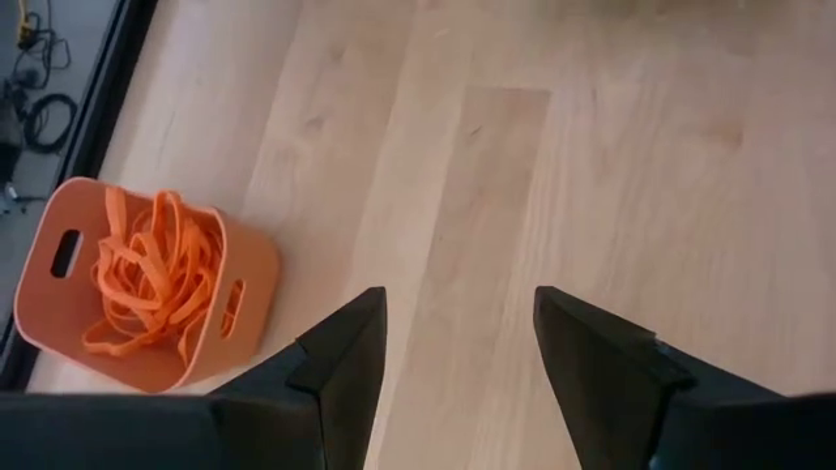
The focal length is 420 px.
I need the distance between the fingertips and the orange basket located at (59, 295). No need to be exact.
Estimated at 295 millimeters.

